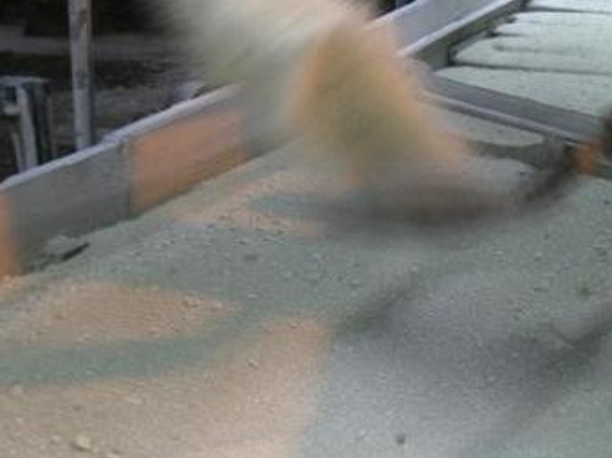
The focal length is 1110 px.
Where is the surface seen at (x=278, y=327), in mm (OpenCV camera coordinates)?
(-52, 198, 2273)

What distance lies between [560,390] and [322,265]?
0.70m

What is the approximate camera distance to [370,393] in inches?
80.3

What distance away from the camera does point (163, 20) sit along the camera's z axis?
2791 mm

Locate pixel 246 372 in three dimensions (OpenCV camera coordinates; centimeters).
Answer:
(-11, 27, 211)

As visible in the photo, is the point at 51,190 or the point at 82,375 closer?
the point at 82,375

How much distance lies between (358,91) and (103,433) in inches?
34.7

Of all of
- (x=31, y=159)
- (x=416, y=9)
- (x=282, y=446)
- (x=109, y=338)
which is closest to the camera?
(x=282, y=446)

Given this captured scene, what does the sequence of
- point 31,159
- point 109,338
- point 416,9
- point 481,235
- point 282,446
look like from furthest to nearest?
1. point 416,9
2. point 31,159
3. point 481,235
4. point 109,338
5. point 282,446

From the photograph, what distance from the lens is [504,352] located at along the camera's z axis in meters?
2.18

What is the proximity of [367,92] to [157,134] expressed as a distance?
2.37 feet

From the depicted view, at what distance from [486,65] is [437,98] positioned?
59 cm

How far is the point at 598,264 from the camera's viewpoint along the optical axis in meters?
2.54

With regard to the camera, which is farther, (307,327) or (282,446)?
(307,327)

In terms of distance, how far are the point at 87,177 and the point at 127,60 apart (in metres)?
6.72

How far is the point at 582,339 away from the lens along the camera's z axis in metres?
2.22

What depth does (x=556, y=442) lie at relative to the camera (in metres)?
1.88

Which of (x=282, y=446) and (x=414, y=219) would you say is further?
(x=414, y=219)

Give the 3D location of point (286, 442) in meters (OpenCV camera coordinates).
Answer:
(-0.03, 0.36, 1.90)

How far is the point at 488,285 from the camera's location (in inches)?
96.7

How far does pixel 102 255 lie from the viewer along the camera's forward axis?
2.60 m

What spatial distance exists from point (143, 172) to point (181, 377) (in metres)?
0.88

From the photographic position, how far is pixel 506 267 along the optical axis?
8.34 feet
